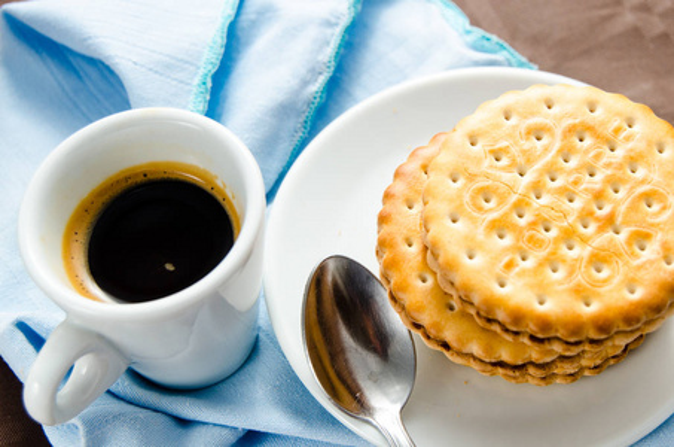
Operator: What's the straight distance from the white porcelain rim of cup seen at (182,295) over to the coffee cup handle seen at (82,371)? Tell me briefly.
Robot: That's roughly 0.037 metres.
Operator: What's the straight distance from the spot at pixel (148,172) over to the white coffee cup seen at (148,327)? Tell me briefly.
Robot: That's roughly 0.054 metres.
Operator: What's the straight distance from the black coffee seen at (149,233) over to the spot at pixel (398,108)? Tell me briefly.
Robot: That's roughly 0.088 metres.
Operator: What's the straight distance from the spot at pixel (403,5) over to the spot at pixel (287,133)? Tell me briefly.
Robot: That's roughly 0.067 metres.
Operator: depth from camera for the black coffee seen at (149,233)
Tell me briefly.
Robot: Its depth is about 0.296 metres.
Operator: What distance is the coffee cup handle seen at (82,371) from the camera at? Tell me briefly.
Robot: Close to 0.273 metres.
